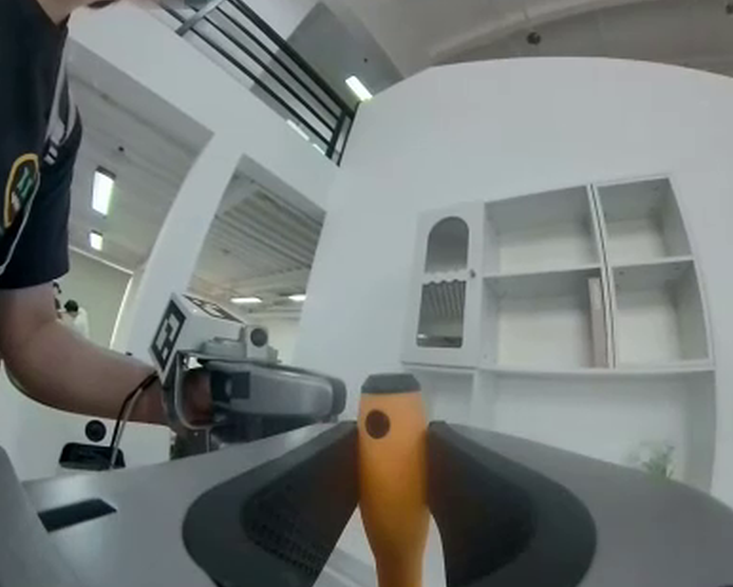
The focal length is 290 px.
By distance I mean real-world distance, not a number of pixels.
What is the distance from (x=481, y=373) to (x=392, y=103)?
7.849ft

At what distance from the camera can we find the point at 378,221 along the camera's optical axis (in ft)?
5.85

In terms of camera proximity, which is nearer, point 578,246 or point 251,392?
point 251,392

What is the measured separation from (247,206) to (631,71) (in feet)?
10.33

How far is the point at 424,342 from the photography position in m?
1.03

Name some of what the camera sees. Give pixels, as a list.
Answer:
- screwdriver (388, 525)

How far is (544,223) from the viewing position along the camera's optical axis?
1.08 meters

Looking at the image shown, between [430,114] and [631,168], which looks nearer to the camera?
[631,168]

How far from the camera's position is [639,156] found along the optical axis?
2.922ft

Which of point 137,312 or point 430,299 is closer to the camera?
point 430,299

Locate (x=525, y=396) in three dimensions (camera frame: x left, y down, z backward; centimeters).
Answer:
(-58.8, 39.6, -95.5)

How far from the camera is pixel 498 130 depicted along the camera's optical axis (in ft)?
4.71

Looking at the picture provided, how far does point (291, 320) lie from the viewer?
530.3 cm

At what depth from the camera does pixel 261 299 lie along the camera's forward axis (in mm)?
5391

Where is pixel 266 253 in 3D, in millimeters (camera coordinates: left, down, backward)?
(1291, -505, -3637)

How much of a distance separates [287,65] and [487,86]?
6.102 ft

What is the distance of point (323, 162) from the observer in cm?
219.3

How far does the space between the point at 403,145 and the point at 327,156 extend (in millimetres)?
838
